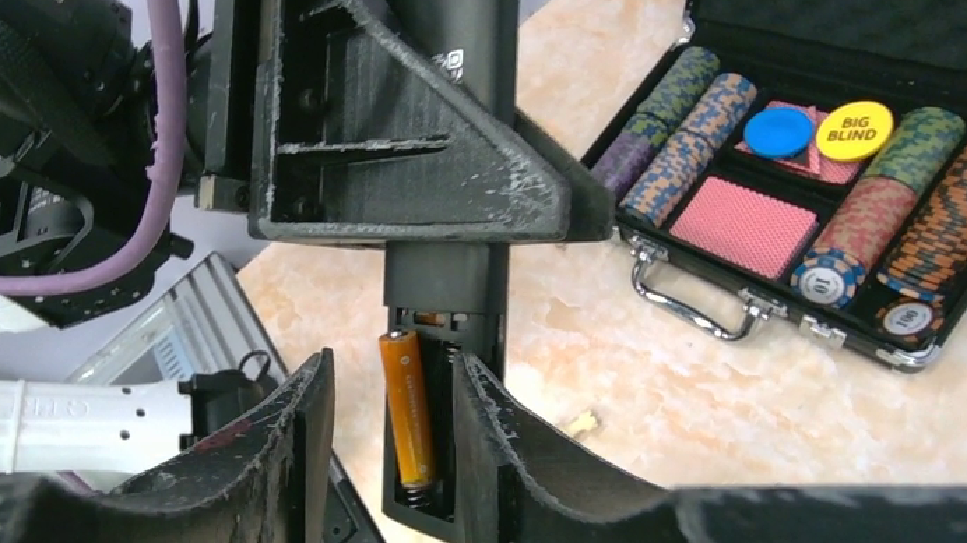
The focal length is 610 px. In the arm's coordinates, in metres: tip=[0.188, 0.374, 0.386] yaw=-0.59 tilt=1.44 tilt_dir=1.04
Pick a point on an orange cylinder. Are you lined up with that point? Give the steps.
Orange cylinder: pixel (398, 344)
Going straight down, the gripper lands at: (400, 368)
Offset right in the picture ≈ 0.000 m
Offset up in the picture ≈ 0.006 m
Picture right, in the arm's axes = (cos(yaw), sin(yaw)) = (cos(-0.59), sin(-0.59)) = (0.831, -0.556)
Picture up, in the arm's axes = (-sin(yaw), cos(yaw)) = (0.556, 0.831)
Move = offset right × picture right + offset up × picture up = 0.000 × (0.831, -0.556) + 0.006 × (0.556, 0.831) = (0.003, 0.005) m
Target = tip + move = (0.188, 0.374) + (0.003, 0.005) = (0.191, 0.379) m
Distance to move = √(0.003² + 0.005²) = 0.006 m
Lined up (within 0.02 m)? 0.006 < 0.02, so yes
